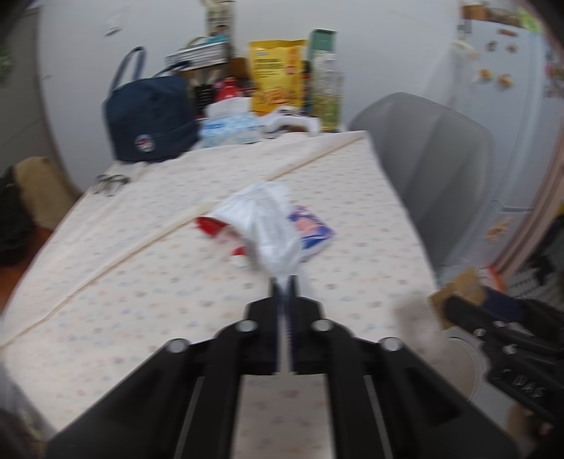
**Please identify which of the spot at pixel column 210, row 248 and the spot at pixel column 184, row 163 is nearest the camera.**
the spot at pixel column 210, row 248

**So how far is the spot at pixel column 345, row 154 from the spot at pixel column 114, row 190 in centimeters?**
51.6 cm

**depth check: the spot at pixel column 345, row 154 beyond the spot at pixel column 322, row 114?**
nope

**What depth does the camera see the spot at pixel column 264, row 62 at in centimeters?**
62.3 cm

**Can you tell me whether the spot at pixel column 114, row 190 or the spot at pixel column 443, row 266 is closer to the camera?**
the spot at pixel column 114, row 190

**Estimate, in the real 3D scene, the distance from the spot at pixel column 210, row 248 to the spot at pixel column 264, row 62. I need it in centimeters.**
70.6 cm

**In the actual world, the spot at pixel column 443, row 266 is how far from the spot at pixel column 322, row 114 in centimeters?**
90.0 cm

